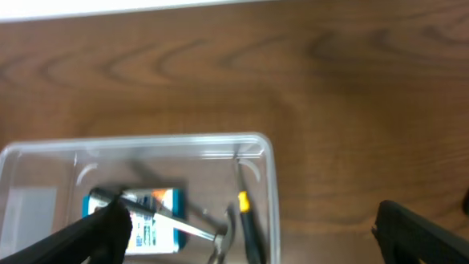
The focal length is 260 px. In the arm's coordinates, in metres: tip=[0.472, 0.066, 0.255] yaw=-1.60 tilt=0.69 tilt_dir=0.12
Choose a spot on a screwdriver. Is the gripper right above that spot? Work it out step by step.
Screwdriver: pixel (256, 256)
Where the gripper would land: (272, 204)
Error right in the image ≈ -0.025 m
Error up in the image ≈ -0.066 m
Image right, in the arm's axes = (cos(yaw), sin(yaw)) = (cos(-1.60), sin(-1.60)) = (-0.029, -1.000)
Image up, in the arm's axes = (-sin(yaw), cos(yaw)) = (1.000, -0.029)
Move = error right * image right + error up * image up = -0.025 * (-0.029, -1.000) + (-0.066) * (1.000, -0.029) = (-0.065, 0.027) m
Target = tip + move = (0.472, 0.066) + (-0.065, 0.027) = (0.407, 0.093) m
Distance to move = sqrt((-0.065)^2 + 0.027^2) = 0.070 m
Lined up (within 0.02 m)? 0.070 >= 0.02, so no
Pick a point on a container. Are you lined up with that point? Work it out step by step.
Container: pixel (49, 171)
Where the gripper would land: (272, 204)
Error right in the image ≈ -0.312 m
Error up in the image ≈ 0.039 m
Image right, in the arm's axes = (cos(yaw), sin(yaw)) = (cos(-1.60), sin(-1.60)) = (-0.029, -1.000)
Image up, in the arm's axes = (-sin(yaw), cos(yaw)) = (1.000, -0.029)
Move = error right * image right + error up * image up = -0.312 * (-0.029, -1.000) + 0.039 * (1.000, -0.029) = (0.048, 0.311) m
Target = tip + move = (0.472, 0.066) + (0.048, 0.311) = (0.520, 0.377) m
Distance to move = sqrt(0.048^2 + 0.311^2) = 0.315 m
Lined up (within 0.02 m)? 0.315 >= 0.02, so no
